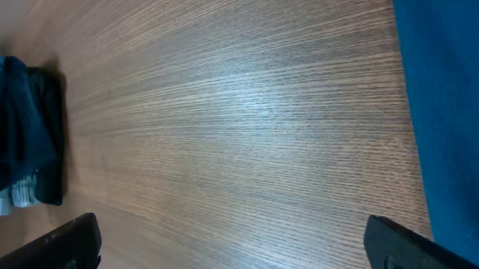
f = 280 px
Which direction and how far sideways to align the fingertips with the navy cloth seen at (454, 8) (m)? Answer: 0.097 meters right
What is the vertical displacement of the navy cloth seen at (454, 8) from the gripper axis in the end effector's frame (m)? Answer: 0.069 meters up
Along the direction of approach, how far does the navy cloth seen at (454, 8) lie ahead of the tips (m)? Answer: 0.063 meters
